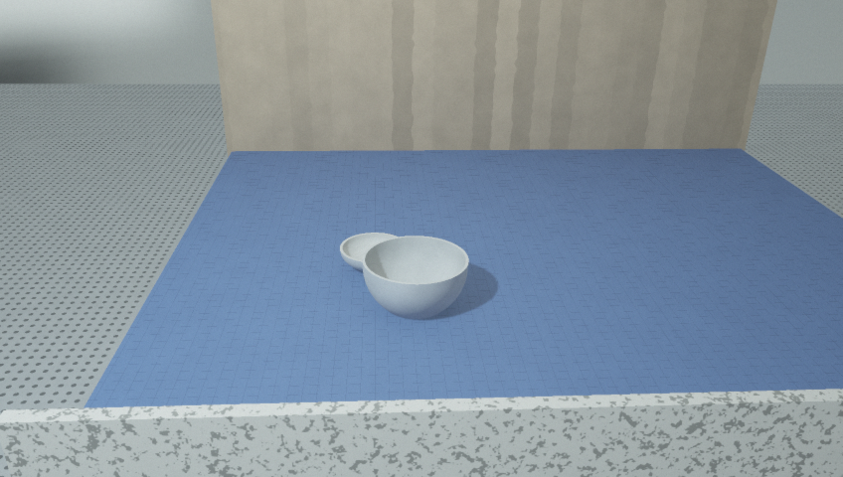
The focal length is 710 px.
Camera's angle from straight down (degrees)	65 degrees
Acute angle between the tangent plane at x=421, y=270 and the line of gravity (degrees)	31 degrees
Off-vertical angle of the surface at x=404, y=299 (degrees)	13 degrees
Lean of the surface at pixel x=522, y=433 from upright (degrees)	0 degrees
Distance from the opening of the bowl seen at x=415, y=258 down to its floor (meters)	0.073 m
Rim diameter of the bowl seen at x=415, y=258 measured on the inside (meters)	0.158 m
